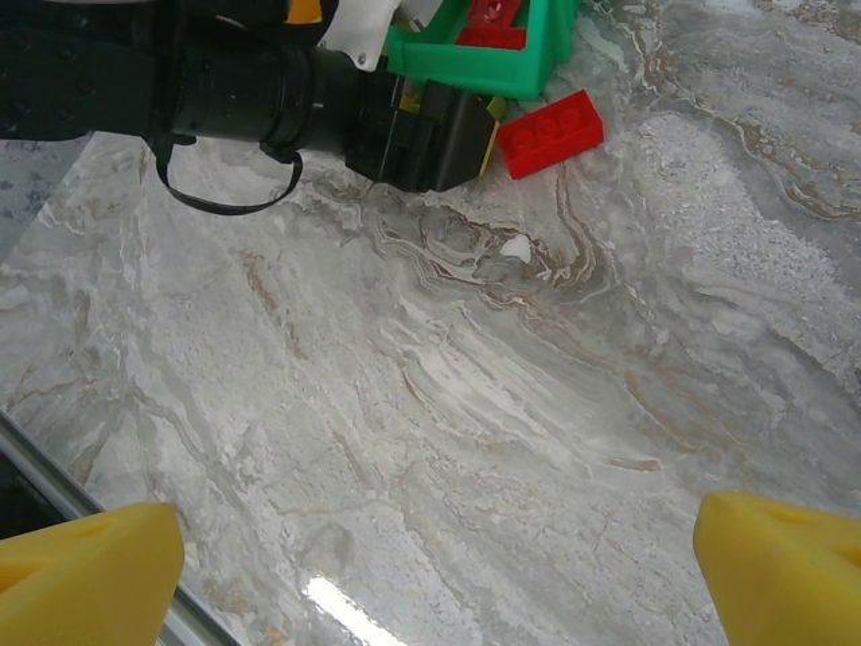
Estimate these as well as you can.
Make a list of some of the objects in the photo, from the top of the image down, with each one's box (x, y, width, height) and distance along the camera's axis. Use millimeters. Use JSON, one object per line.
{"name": "green plastic bin", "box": [386, 0, 194, 100], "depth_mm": 364}
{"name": "red toy block", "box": [456, 27, 70, 23], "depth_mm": 372}
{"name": "red toy block", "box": [496, 90, 108, 89], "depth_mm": 337}

